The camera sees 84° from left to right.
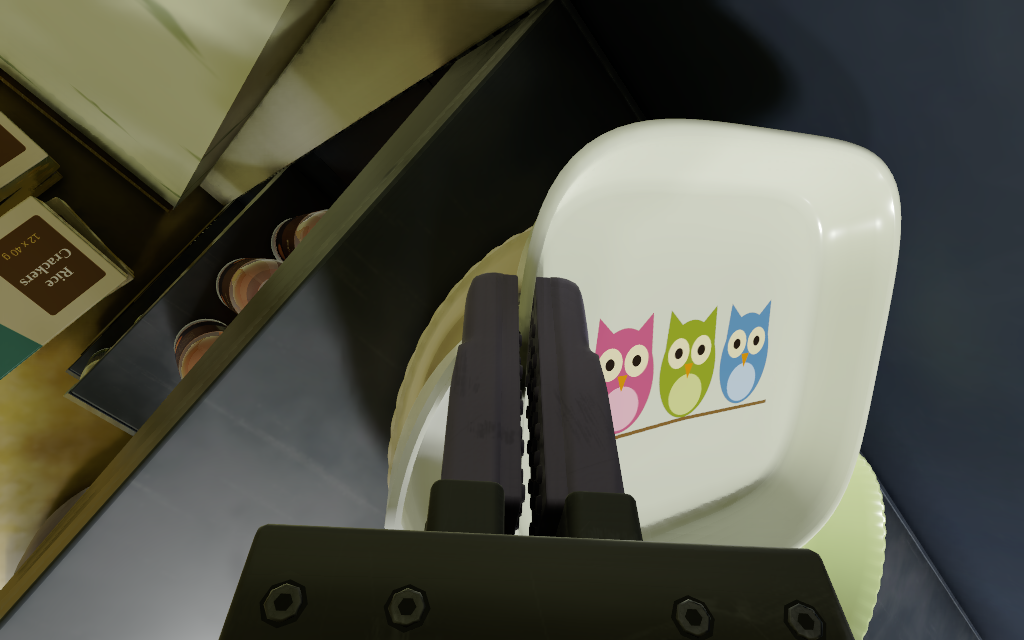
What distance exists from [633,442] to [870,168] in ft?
0.36

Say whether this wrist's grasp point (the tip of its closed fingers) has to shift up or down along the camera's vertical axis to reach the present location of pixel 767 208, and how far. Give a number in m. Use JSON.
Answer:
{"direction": "up", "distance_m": 0.032}

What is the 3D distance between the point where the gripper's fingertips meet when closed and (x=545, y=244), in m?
0.02

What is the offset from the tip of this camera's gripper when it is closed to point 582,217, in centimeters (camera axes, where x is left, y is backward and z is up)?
(-1.5, -1.3, 2.2)

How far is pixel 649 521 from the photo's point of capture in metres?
0.18

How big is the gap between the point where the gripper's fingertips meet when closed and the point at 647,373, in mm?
57

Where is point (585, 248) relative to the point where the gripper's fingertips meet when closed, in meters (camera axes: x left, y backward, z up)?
(-0.016, -0.016, 0.014)

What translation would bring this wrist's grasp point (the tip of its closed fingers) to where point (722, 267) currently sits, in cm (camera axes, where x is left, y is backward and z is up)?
(-6.3, -4.6, 1.2)

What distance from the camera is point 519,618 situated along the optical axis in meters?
0.06

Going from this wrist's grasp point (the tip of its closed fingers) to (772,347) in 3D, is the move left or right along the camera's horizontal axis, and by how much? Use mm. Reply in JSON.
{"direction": "right", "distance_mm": 89}

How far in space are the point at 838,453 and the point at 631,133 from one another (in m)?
0.16

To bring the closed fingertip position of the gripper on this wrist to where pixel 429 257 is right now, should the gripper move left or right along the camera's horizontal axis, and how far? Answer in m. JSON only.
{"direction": "left", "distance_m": 0.034}

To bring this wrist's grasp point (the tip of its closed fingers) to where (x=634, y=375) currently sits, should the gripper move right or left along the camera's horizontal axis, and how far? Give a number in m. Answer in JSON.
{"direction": "right", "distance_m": 0.033}

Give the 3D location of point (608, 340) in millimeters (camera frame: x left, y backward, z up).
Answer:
(-27, -157, -6)

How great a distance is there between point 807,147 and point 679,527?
124mm

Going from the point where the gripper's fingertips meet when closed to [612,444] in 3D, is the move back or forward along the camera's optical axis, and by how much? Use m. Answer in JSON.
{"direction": "back", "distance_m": 0.038}

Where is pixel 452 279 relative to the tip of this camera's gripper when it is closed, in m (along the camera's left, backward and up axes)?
(0.026, -0.097, 0.012)

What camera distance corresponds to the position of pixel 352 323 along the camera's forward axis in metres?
0.21

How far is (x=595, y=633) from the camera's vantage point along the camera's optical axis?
6.1cm

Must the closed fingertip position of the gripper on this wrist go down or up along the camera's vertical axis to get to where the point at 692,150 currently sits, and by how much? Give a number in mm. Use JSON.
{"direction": "up", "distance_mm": 38}
